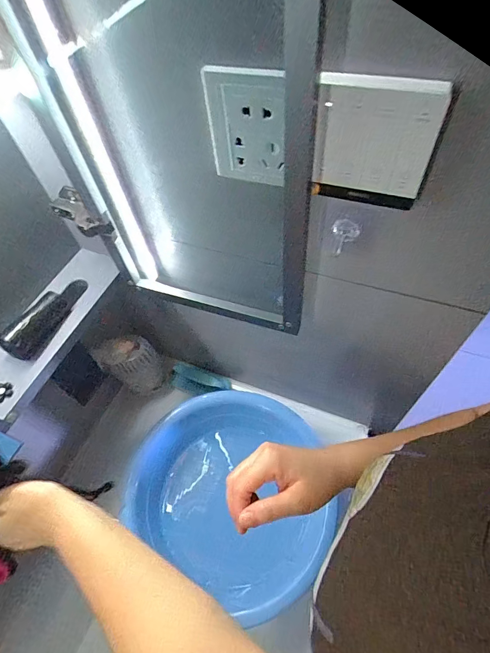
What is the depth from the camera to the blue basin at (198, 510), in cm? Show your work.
Edge pixels: (154, 428), (319, 570)
Actual size across the view ≈ 36.1 cm
Size in the image = √((319 − 154)² + (570 − 428)²) = 218 px
Focal length ≈ 360 px
Distance from the camera = focal length × actual size ÷ size in the image = 360 × 36.1 ÷ 218 = 59.6 cm
